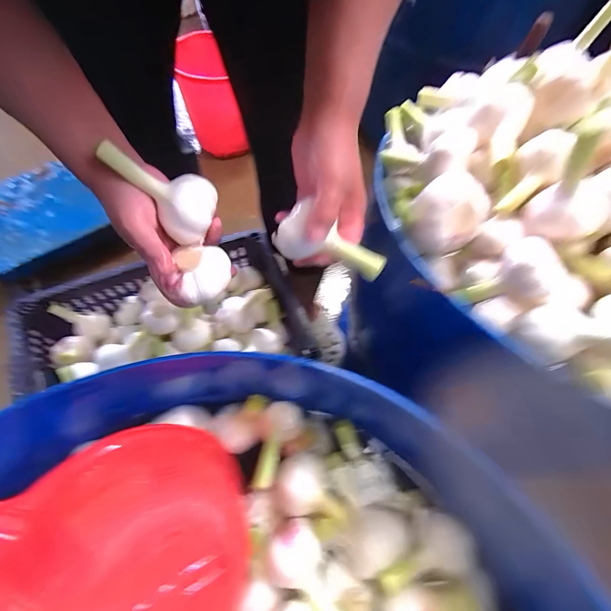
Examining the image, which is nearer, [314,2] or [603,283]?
[314,2]

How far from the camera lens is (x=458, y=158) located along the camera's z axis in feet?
1.11

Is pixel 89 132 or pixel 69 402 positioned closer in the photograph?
pixel 89 132

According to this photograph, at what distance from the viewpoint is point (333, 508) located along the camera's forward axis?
305 mm

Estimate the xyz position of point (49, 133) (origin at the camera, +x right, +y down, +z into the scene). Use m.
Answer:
(-0.226, -0.152, 0.284)

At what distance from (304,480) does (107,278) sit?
1.669 ft

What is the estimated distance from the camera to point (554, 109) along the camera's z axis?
13.76 inches

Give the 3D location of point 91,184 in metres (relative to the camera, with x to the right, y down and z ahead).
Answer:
(-0.192, -0.109, 0.290)

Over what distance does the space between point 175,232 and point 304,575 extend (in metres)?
0.34

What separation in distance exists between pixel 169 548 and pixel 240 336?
376 mm

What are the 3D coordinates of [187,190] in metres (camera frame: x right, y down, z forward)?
(-0.106, -0.103, 0.290)

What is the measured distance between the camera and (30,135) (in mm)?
1345

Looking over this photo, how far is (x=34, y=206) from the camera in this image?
2.723 ft

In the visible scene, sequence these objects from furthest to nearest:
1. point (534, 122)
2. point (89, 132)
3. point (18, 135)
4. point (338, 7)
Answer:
point (18, 135)
point (534, 122)
point (89, 132)
point (338, 7)

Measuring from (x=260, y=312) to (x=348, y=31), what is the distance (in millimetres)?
443

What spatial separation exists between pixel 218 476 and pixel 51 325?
491 millimetres

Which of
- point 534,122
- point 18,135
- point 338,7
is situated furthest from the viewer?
point 18,135

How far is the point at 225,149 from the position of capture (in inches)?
41.41

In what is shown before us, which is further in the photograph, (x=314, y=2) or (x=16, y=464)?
(x=16, y=464)

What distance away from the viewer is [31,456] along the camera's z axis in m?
0.32

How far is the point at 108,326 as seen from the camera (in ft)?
2.02

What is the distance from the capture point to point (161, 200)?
28.9 centimetres

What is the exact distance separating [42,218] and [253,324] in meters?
0.66
